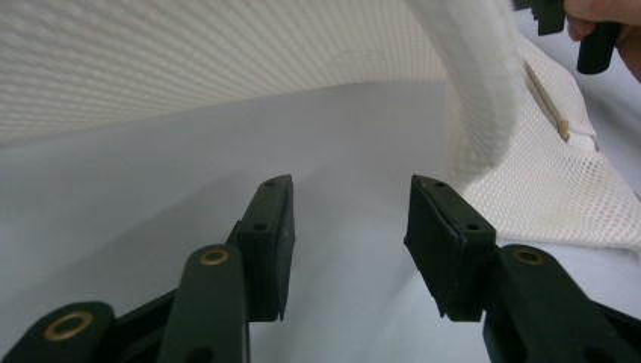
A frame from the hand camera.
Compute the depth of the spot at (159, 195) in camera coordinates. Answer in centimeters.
Approx. 14 cm.
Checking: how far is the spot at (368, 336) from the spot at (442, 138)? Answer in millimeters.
Approx. 139 mm.
